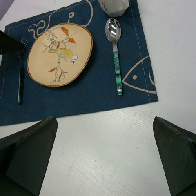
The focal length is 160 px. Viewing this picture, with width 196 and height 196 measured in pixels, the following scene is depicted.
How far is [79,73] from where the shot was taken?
399mm

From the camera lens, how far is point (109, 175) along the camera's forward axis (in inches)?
13.07

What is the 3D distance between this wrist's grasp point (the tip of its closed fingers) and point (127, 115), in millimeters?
217

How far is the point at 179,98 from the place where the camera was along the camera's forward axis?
13.10 inches

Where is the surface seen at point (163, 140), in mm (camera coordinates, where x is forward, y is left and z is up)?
(120, -50, -33)

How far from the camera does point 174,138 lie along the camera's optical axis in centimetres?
9.9

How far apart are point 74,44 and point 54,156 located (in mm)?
297

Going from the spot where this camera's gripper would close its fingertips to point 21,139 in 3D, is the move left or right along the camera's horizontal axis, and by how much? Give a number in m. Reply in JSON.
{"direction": "left", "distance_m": 0.049}

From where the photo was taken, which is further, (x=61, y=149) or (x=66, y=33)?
(x=66, y=33)

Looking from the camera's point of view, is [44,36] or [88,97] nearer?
[88,97]

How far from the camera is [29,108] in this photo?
442 millimetres

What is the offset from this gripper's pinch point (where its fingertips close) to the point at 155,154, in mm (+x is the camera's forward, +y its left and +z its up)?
(168, -109, -93)

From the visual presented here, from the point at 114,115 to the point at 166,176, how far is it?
10.04 inches

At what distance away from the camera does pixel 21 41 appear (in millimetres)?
533

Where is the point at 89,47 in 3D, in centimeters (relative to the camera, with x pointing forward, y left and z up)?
(41.8, 2.2, 13.2)

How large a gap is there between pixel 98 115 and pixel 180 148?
29.1 cm

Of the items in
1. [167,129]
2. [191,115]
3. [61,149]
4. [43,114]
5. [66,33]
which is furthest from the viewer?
[66,33]

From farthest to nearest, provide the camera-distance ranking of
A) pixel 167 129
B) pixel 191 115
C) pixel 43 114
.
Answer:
pixel 43 114 → pixel 191 115 → pixel 167 129

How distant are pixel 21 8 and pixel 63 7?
0.183 meters

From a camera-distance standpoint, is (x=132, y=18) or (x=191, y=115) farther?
(x=132, y=18)

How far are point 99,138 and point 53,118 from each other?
0.232m

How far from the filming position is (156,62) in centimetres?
37.2

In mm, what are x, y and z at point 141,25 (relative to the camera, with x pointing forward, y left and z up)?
(411, -113, 189)

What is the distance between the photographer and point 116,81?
387 millimetres

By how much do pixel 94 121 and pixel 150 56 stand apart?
203 millimetres

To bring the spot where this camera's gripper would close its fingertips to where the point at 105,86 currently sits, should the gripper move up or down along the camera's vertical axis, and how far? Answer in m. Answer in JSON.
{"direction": "up", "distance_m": 0.048}

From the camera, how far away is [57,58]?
454 millimetres
